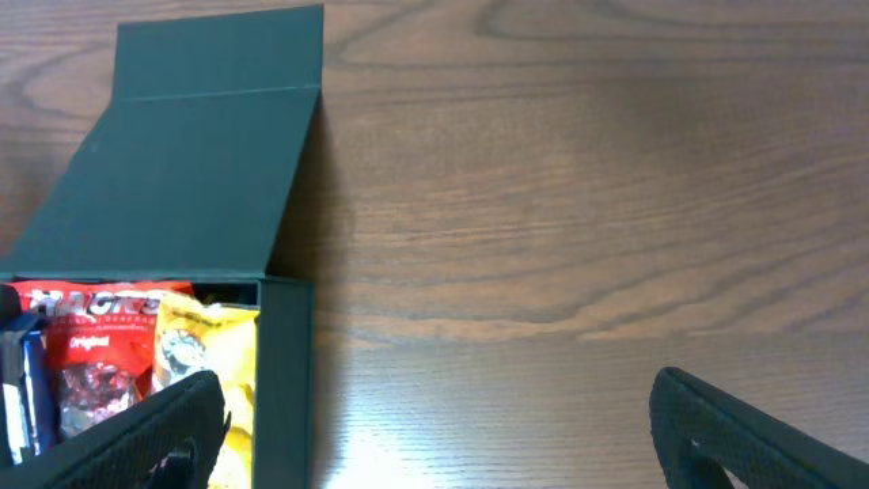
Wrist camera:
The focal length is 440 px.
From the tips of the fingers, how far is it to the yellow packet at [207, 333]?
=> approx. 23.1 centimeters
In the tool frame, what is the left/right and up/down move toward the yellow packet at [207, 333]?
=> left 14.2 centimeters, then down 9.6 centimeters
